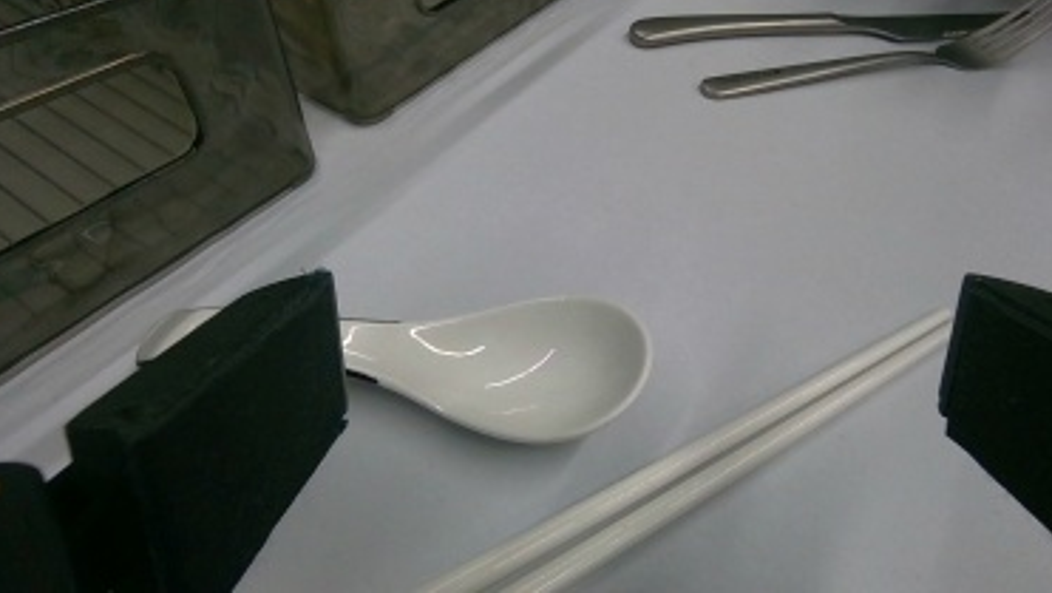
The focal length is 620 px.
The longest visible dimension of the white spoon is 67 millimeters.
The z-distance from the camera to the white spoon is 173 millimeters.
